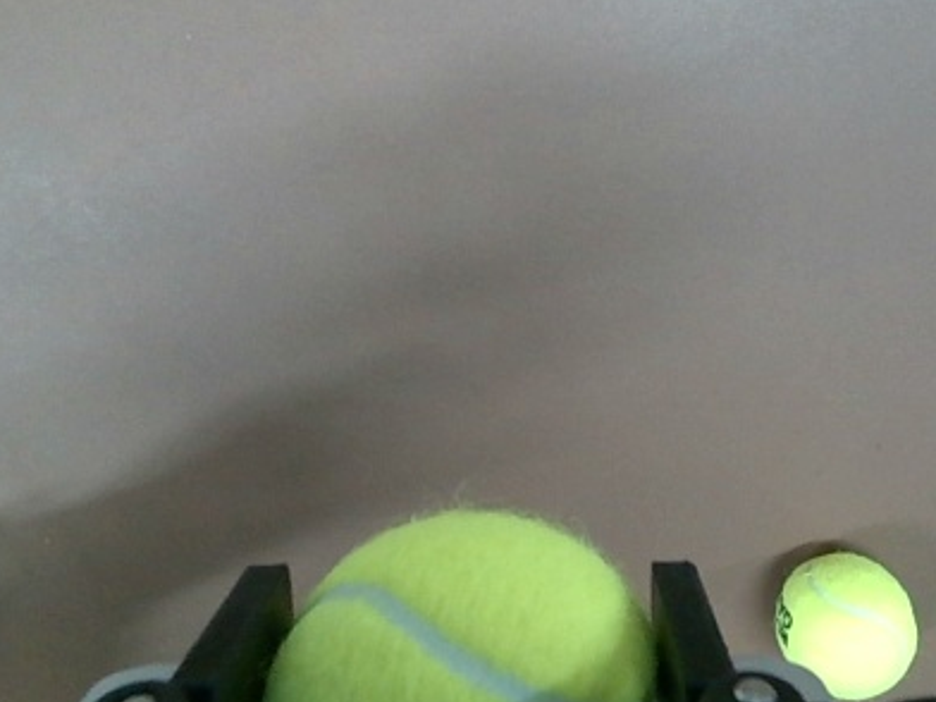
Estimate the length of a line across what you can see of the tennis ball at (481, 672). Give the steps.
True size: about 5.5 cm
Edge pixels: (271, 672), (655, 672)
Size in pixels = 655 - 271 = 384 px
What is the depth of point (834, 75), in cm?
42.7
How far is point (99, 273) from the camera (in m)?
0.483
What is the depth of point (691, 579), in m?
0.148
